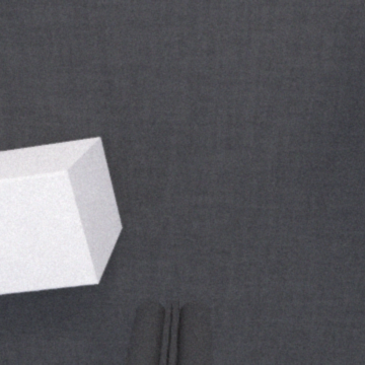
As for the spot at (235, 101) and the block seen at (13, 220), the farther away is the spot at (235, 101).
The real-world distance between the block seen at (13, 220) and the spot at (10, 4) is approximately 8 cm.
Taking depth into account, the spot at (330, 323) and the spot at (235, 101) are 11 cm apart.
